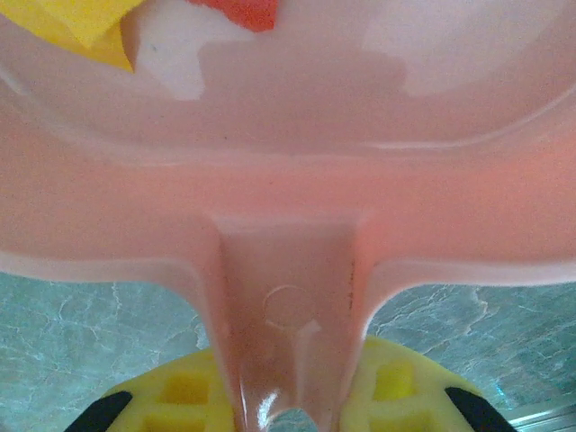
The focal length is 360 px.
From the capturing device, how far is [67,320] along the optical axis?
145 mm

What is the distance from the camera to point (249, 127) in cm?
7.1

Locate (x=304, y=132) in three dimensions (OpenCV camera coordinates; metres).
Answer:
(0.004, -0.017, 0.071)

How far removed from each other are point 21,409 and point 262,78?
0.771 feet

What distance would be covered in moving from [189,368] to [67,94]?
6.1 centimetres

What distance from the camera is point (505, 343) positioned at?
174 millimetres

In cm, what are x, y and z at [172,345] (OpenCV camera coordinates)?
(-5.1, 5.9, 16.1)

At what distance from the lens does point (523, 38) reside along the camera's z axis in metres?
0.065

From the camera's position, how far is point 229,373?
65mm

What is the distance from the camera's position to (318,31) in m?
0.064

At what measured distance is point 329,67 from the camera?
67 mm

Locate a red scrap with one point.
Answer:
(238, 12)

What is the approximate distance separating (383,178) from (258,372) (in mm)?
47

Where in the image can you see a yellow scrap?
[76,22]

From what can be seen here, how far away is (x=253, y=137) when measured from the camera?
0.234ft

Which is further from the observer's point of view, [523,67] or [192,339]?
[192,339]

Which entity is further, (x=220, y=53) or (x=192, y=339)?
(x=192, y=339)

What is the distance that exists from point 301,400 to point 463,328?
119 mm
